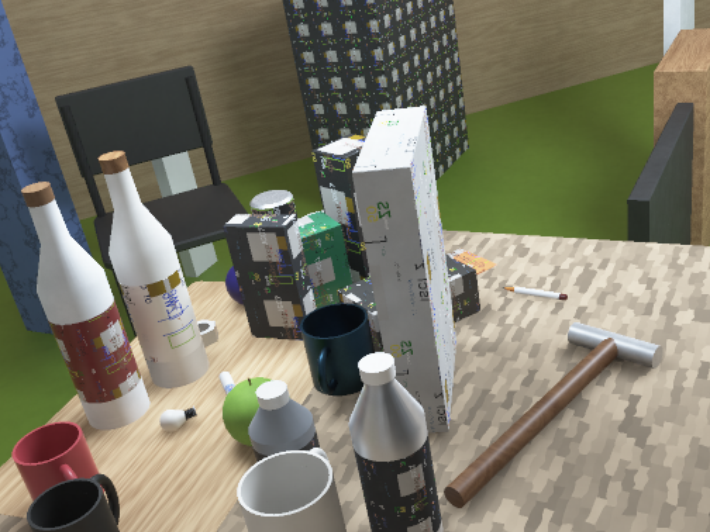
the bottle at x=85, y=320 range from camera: 971 mm
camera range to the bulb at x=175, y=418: 998 mm
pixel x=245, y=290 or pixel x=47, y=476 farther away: pixel x=245, y=290
